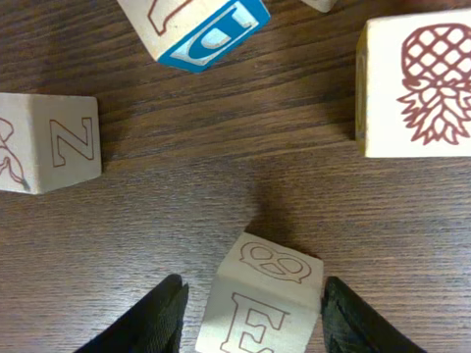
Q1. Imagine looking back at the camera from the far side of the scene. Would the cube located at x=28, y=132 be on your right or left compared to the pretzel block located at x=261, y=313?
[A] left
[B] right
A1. [B]

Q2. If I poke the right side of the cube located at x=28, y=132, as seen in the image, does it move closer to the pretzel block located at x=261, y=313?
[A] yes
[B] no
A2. [B]

